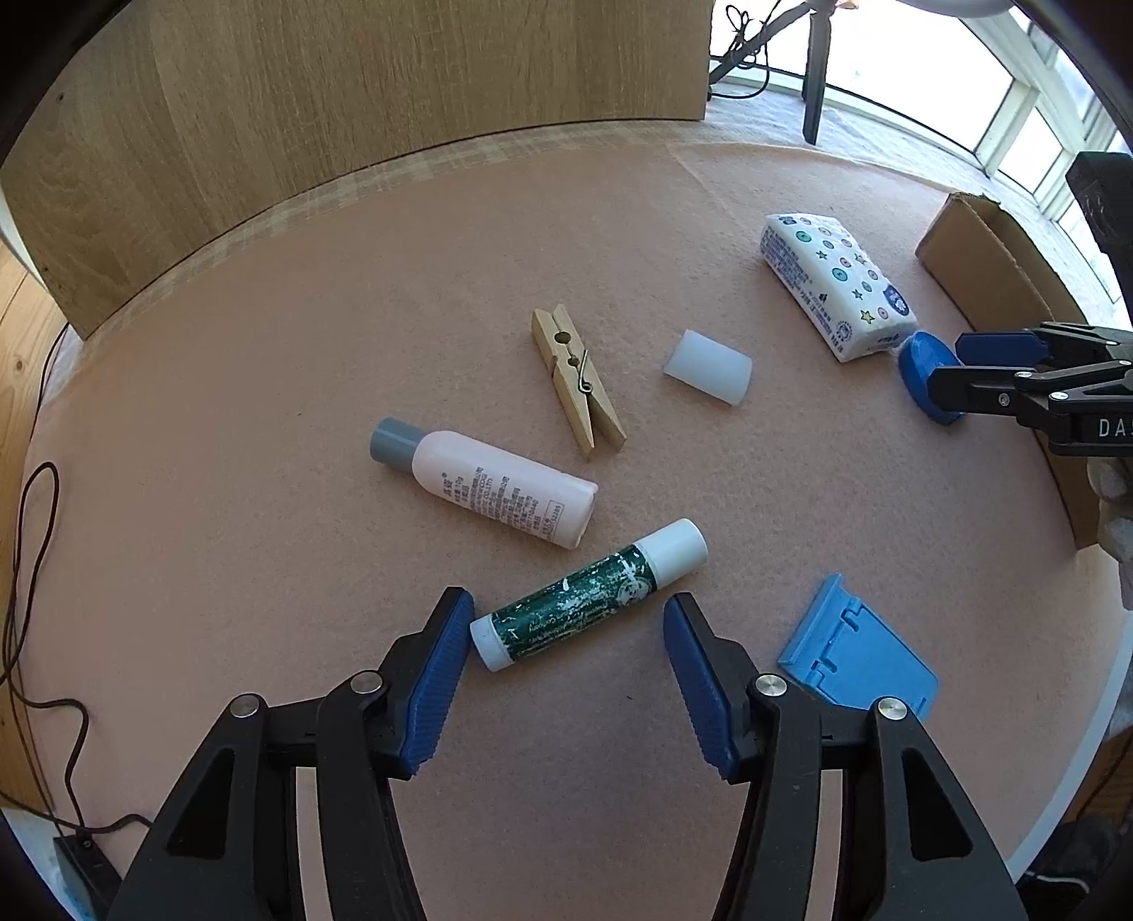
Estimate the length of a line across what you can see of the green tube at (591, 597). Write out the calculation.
Physical size ~ 1.5 cm
Endpoints: (578, 570), (603, 620)
Size in pixels = sqrt((603 - 578)**2 + (620 - 570)**2) = 56 px
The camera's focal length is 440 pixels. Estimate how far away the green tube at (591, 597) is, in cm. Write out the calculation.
Distance = focal length * physical size / size in pixels = 440 * 1.5 / 56 = 11.8 cm
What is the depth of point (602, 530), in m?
0.135
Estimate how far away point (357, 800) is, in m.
0.047
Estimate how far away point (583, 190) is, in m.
0.198
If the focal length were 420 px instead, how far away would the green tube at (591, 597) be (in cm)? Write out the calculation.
Distance = focal length * physical size / size in pixels = 420 * 1.5 / 56 = 11.2 cm
